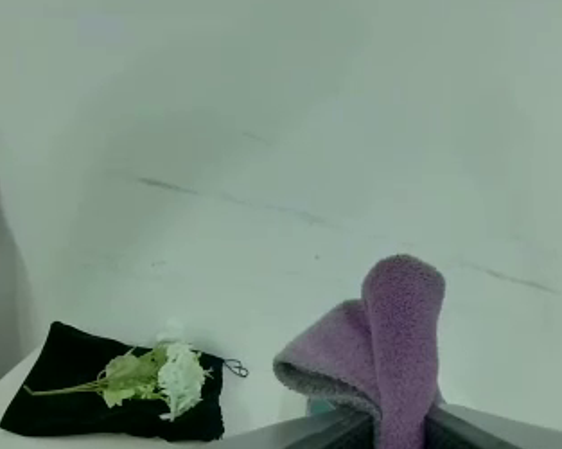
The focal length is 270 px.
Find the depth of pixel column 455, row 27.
Approx. 46.6 cm.
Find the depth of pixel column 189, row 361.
Approx. 38.1 cm.
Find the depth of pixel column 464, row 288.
Approx. 50.2 cm.
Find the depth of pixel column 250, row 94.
Approx. 48.2 cm.
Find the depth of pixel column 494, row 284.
Approx. 50.2 cm.
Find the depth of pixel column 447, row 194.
Approx. 49.0 cm.
